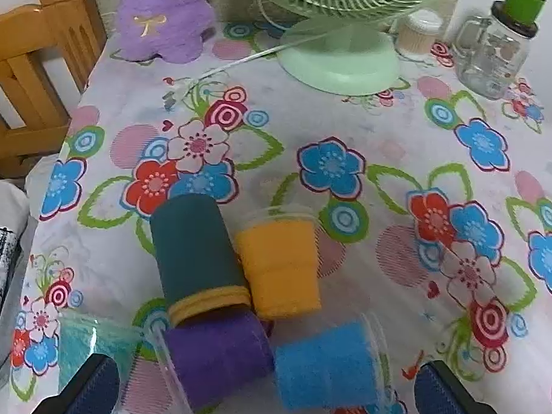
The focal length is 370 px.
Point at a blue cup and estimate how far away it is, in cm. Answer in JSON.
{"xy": [330, 367], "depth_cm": 25.2}
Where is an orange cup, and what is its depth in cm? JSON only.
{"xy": [280, 263], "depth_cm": 28.9}
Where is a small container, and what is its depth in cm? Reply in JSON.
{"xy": [419, 33], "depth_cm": 43.9}
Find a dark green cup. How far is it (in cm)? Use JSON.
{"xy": [194, 254], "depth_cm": 29.3}
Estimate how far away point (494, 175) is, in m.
0.397
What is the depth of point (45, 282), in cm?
33.5
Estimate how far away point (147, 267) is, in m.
0.346
